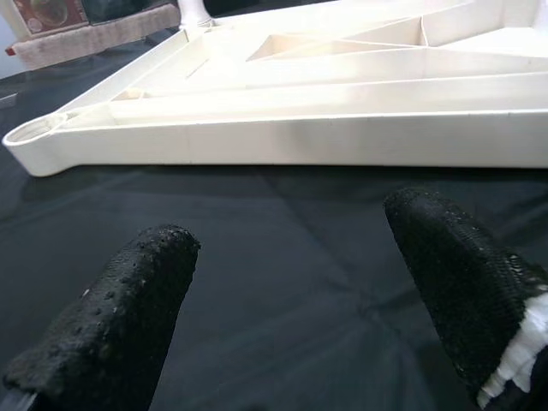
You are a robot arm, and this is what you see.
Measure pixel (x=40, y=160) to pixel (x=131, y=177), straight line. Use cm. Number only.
8.7
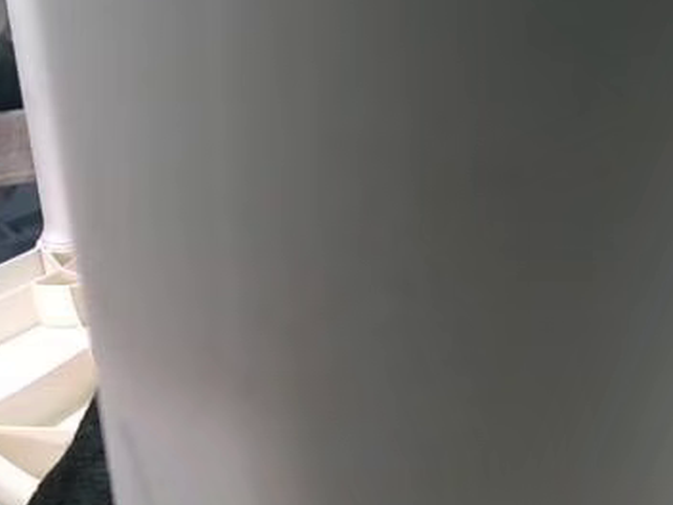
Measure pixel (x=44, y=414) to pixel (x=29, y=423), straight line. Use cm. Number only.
1.1
